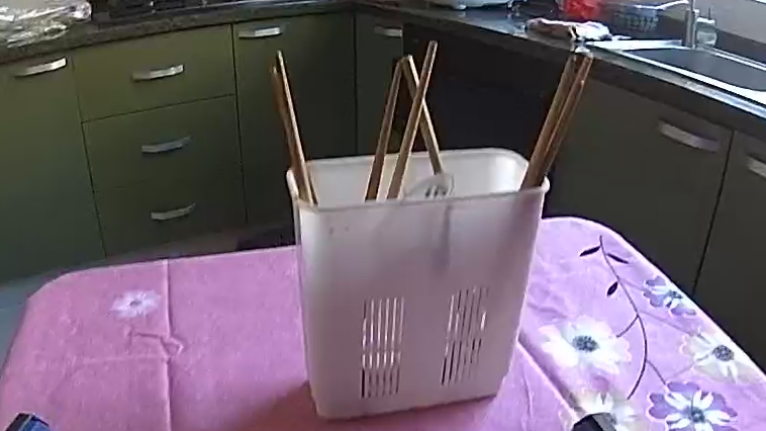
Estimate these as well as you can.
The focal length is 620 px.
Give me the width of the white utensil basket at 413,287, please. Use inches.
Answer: 5.4 in
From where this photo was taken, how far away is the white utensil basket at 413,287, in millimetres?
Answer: 351 mm
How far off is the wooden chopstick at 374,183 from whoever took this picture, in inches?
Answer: 14.6 in
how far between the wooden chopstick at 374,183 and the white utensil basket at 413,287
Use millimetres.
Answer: 68 mm
